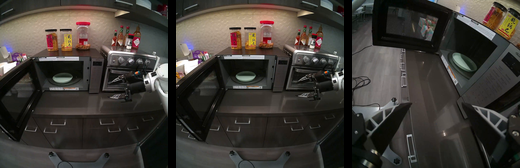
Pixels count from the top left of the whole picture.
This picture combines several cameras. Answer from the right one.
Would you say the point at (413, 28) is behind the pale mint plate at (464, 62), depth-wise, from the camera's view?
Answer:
No.
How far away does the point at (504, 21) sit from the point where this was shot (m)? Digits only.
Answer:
0.304
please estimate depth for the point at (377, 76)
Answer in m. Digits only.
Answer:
1.272
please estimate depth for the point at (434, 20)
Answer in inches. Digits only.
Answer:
17.0
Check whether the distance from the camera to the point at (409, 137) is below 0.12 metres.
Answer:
No.
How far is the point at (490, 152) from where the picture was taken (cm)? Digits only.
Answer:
5.5
